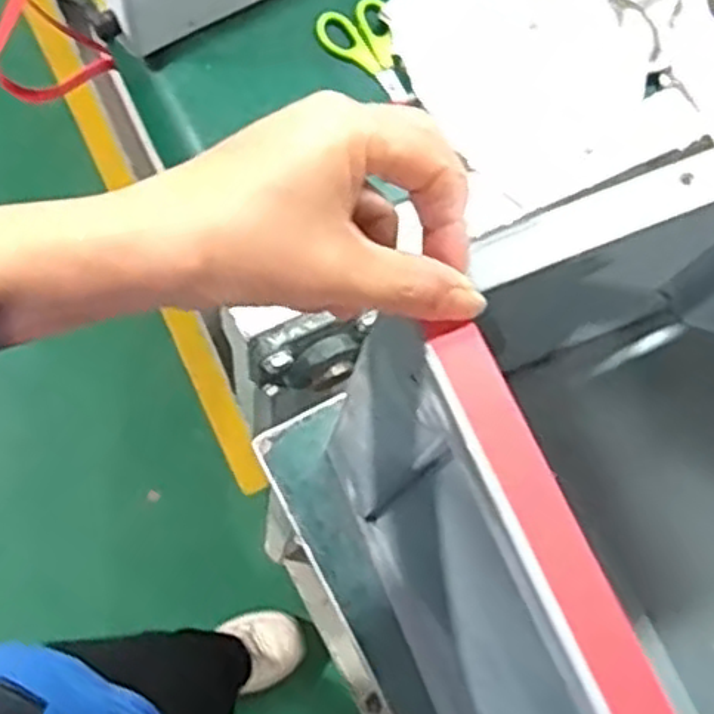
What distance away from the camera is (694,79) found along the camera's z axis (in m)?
0.666

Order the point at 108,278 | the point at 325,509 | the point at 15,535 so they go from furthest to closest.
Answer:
the point at 15,535
the point at 325,509
the point at 108,278

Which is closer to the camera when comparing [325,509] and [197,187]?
[197,187]

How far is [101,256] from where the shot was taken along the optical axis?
0.759 feet

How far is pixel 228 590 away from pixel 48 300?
114.1 cm

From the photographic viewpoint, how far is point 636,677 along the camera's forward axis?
0.257m

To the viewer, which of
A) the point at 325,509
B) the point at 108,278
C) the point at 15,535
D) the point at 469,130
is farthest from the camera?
the point at 15,535

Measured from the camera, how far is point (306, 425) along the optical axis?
58.1cm

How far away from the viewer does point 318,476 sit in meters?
0.574

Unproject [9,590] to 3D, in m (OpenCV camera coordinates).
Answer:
(-0.508, 0.339, 1.285)

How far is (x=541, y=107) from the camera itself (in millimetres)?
646

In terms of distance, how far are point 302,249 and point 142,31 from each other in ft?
1.478

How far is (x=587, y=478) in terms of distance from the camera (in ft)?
2.027

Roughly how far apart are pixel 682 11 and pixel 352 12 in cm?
24.0

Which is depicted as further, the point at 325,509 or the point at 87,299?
the point at 325,509

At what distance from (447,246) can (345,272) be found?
0.040m

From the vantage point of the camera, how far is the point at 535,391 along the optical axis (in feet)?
2.043

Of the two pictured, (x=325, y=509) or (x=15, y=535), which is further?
(x=15, y=535)

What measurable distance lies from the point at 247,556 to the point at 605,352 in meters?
0.833

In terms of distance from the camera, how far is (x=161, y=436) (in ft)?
4.384

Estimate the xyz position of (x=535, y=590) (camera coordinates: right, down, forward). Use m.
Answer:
(0.049, 0.065, 0.266)

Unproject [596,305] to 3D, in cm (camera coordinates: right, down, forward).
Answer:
(14.5, -3.4, 56.5)

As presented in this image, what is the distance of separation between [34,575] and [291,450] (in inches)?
34.52
